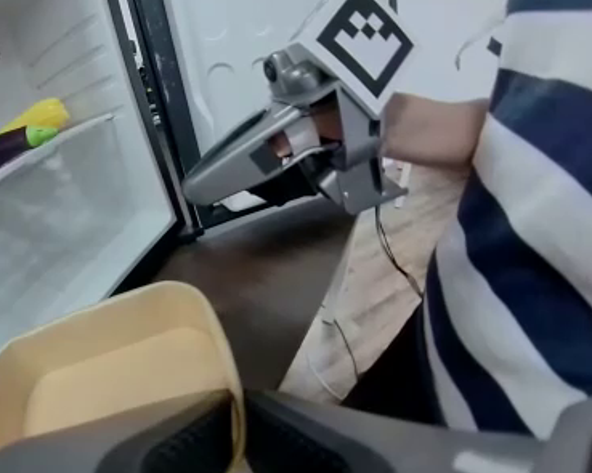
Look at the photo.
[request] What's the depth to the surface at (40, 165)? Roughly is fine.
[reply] Depth: 10 inches.
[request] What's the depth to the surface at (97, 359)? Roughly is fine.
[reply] Depth: 5 inches.
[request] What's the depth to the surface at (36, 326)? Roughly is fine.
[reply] Depth: 7 inches.
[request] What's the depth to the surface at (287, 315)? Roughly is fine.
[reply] Depth: 11 inches.
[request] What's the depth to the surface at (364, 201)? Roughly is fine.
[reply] Depth: 9 inches.
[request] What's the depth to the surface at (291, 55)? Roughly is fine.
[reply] Depth: 7 inches.
